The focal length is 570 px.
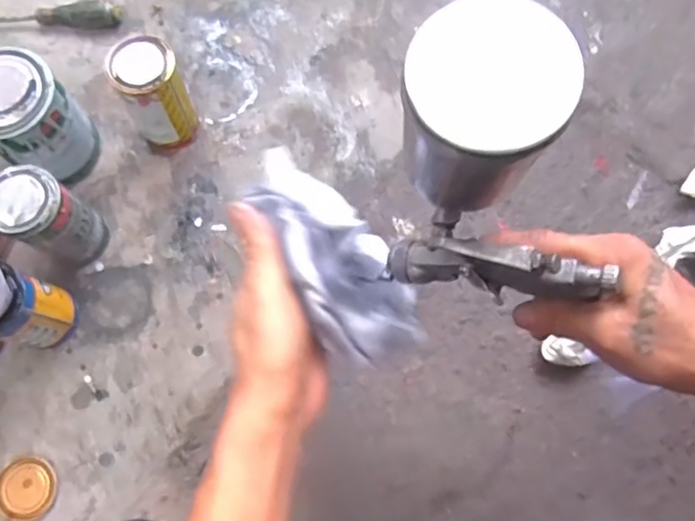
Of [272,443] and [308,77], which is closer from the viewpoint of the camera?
[272,443]

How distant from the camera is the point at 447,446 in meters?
0.644

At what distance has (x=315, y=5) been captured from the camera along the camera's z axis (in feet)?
2.498

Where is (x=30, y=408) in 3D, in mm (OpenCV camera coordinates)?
(-354, 165, 623)

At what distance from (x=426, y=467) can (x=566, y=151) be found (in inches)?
16.36

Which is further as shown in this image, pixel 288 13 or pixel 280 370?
pixel 288 13

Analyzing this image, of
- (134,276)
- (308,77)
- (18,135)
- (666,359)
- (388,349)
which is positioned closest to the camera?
(666,359)

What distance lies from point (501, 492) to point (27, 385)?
1.787ft

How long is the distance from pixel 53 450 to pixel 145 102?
1.282ft

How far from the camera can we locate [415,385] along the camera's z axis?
2.156 feet

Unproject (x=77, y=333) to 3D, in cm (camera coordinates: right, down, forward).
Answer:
(-31.0, 8.3, 64.3)

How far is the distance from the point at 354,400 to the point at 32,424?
1.177 ft

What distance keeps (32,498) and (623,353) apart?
596 mm

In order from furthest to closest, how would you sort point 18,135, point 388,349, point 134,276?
point 134,276 → point 18,135 → point 388,349

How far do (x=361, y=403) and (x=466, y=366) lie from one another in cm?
12.9

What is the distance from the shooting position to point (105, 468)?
0.608m

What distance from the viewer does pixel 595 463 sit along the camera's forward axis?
654 mm

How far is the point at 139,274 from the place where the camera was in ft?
2.173

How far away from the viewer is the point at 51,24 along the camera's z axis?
0.737 metres

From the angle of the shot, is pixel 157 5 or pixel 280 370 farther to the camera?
pixel 157 5

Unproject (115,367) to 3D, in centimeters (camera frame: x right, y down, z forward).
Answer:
(-26.2, 12.1, 63.3)

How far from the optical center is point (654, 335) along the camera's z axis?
12.18 inches

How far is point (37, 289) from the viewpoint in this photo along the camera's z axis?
0.563 meters
